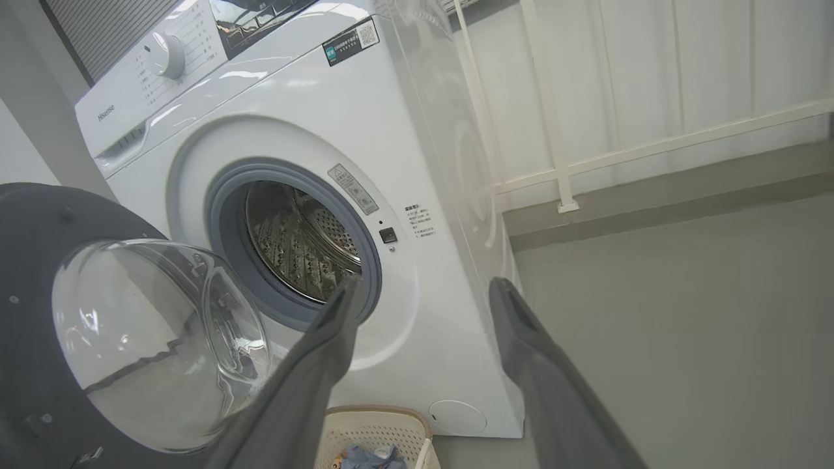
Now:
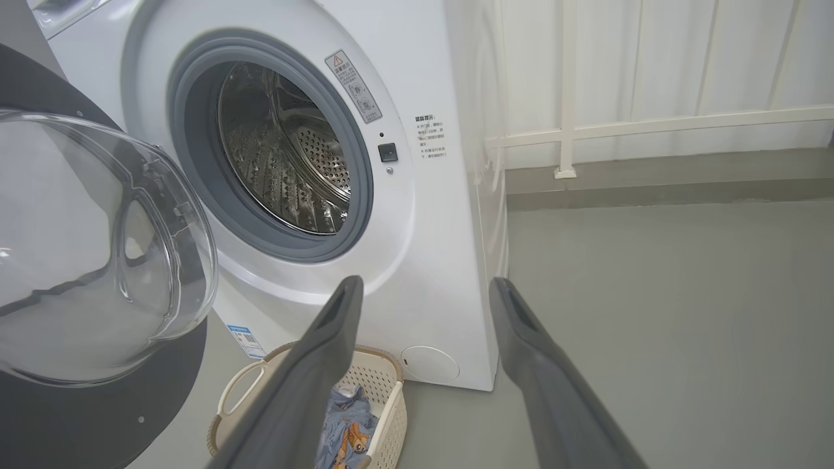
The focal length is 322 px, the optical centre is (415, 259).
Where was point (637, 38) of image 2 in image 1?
[611, 76]
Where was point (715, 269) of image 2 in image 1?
[731, 283]
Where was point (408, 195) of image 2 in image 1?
[410, 267]
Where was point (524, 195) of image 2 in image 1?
[529, 234]
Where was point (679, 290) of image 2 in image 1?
[698, 310]
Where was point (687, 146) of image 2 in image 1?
[684, 162]
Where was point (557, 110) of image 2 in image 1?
[548, 151]
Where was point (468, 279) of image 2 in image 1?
[476, 333]
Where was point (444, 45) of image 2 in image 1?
[418, 153]
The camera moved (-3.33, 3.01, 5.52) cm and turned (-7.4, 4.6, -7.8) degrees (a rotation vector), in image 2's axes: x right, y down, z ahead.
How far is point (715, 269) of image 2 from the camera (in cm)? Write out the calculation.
Match in image 1: (731, 283)
Lens distortion: too large to triangulate
Estimated depth: about 74.1 cm
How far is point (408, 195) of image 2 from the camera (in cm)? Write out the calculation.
Match in image 1: (410, 267)
Lens distortion: small
Corrected for the turn = (410, 267) rotated by (7.4, -4.6, 7.8) degrees = (386, 223)
Disparity in y = 223 - 195 = 28 px
Pixels from centre = 223 - 259 = -36 px
Depth = (focal length * move down - pixels from centre * move ahead) / disparity = (322 * 3.01 - (-36) * 5.52) / 28 = (969.22 - (-198.72)) / 28 = 1167.94 / 28 = 41.7 cm
